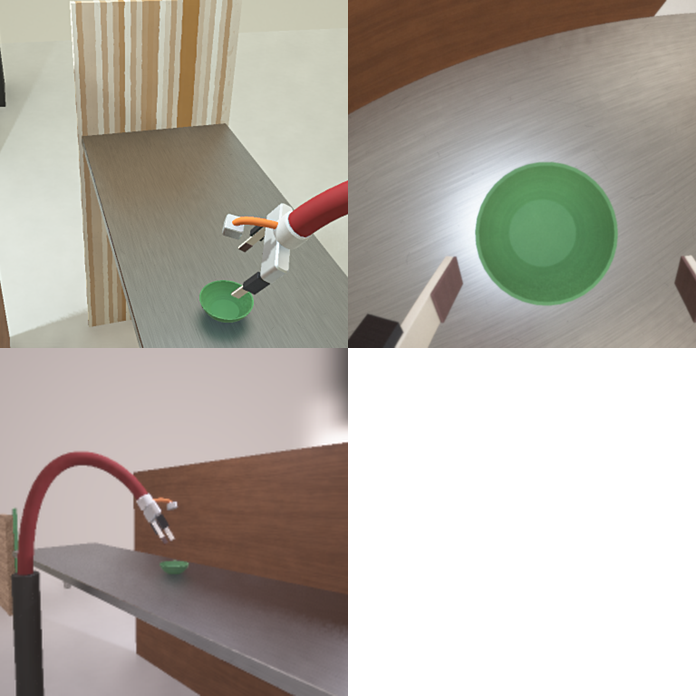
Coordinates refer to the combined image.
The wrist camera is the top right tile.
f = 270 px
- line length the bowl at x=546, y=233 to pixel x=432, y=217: 0.101 metres.
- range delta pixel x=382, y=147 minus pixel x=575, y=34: -0.042 metres.
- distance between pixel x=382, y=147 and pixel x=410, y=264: 0.110 metres.
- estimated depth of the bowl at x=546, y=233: 0.230 metres.
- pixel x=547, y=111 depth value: 0.256 metres.
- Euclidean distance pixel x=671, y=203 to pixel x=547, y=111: 0.159 metres.
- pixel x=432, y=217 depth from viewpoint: 0.228 metres.
